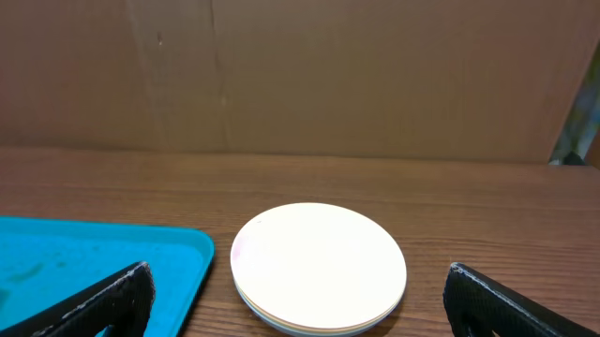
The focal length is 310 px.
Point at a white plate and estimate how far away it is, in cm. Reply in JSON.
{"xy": [320, 266], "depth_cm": 32.3}
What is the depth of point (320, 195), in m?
0.490
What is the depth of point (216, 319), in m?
0.285
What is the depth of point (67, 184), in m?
0.518
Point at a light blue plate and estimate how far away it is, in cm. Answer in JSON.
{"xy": [59, 254], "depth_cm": 36.0}
